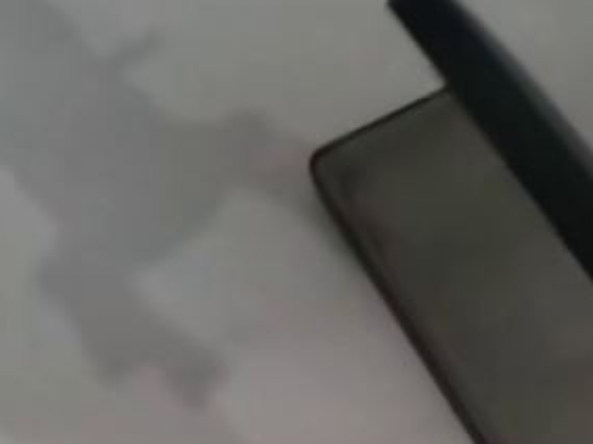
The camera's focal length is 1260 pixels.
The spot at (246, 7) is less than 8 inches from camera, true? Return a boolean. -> False
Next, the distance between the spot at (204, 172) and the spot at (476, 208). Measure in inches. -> Taking depth into account, the spot at (204, 172) and the spot at (476, 208) are 3.9 inches apart.
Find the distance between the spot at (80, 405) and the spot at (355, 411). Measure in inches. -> Taking depth into account, the spot at (80, 405) and the spot at (355, 411) are 3.6 inches apart.
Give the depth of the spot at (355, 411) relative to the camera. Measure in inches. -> The camera's distance to the spot at (355, 411) comes out to 15.9 inches.
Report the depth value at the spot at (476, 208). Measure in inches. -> The spot at (476, 208) sits 17.1 inches from the camera.
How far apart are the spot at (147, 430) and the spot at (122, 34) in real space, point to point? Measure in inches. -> The estimated distance from the spot at (122, 34) to the spot at (147, 430) is 6.7 inches.
